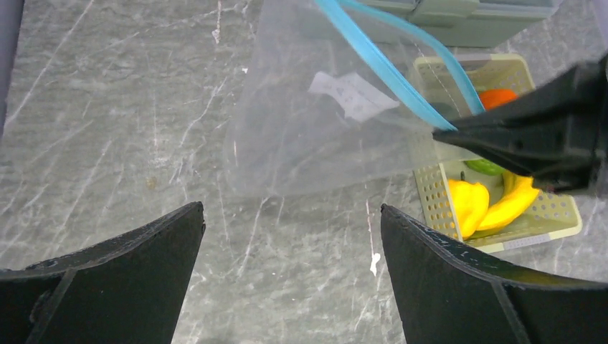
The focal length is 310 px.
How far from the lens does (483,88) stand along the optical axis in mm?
557

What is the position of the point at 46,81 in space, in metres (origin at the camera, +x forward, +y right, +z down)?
(0.435, -0.365, -0.132)

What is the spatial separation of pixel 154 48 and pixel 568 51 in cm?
81.4

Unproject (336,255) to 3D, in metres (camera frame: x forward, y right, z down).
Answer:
(0.454, 0.049, 0.120)

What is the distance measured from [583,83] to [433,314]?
15.9 centimetres

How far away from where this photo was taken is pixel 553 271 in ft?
1.698

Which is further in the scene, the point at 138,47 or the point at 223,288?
the point at 138,47

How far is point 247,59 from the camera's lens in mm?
502

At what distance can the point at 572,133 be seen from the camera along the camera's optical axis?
0.161m

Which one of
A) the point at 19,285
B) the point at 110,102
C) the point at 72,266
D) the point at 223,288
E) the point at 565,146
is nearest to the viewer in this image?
the point at 19,285

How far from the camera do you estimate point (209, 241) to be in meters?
0.426

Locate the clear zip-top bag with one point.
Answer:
[308, 135]

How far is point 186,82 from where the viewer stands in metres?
0.474

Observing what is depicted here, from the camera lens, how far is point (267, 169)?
45.7 cm

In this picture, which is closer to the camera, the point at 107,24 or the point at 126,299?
the point at 126,299

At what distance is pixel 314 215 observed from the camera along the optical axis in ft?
1.518

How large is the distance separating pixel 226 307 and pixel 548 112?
40.0cm

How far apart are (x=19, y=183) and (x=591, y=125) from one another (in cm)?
57.4
